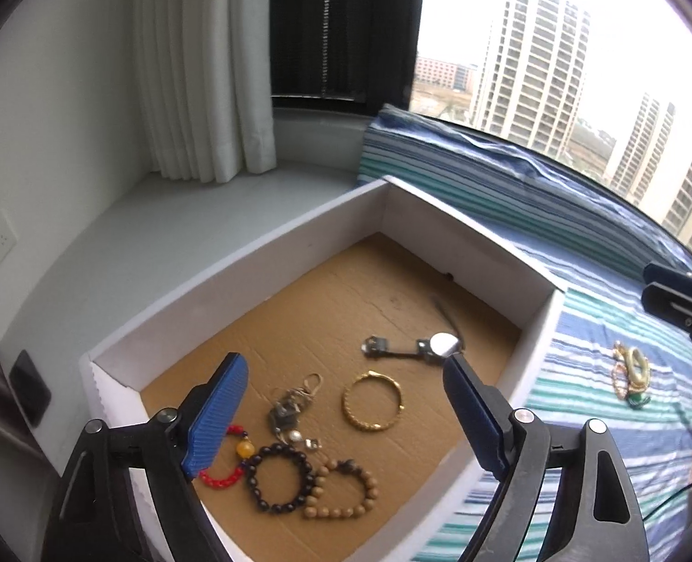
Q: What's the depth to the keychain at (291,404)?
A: about 10.6 inches
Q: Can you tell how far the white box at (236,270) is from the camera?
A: about 11.5 inches
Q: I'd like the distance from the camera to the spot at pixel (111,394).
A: about 7.6 inches
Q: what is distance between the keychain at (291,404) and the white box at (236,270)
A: about 6.0 inches
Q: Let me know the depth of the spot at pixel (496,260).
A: about 13.4 inches
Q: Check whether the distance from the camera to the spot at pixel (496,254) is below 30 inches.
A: yes
